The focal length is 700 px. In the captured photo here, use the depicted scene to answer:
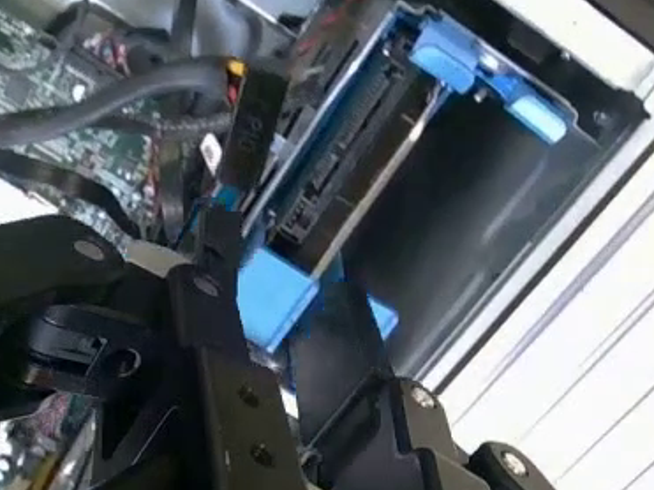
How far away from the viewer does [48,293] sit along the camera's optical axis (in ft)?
0.30

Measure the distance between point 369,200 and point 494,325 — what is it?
0.05 meters

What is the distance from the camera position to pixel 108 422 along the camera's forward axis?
10.2 cm

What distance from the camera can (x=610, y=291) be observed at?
39.2cm

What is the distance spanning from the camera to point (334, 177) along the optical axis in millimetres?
199

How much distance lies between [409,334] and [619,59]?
0.341 feet

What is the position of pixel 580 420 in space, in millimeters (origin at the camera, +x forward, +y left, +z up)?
(421, -149, -104)

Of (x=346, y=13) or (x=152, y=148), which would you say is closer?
(x=346, y=13)

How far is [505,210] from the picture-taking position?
23.7 centimetres

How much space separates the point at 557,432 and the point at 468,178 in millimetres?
222

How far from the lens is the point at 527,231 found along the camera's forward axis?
8.40 inches

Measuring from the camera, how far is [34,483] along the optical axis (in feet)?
1.24

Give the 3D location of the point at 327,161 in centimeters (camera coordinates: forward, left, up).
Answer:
(19.7, 0.0, 2.3)

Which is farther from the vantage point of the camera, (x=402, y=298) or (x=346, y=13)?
(x=402, y=298)

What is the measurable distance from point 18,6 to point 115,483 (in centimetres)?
29.6

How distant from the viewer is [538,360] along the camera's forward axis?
0.41 metres

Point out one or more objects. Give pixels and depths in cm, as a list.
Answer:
- disk (346, 178): 20.0 cm

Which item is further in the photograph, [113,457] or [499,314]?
[499,314]
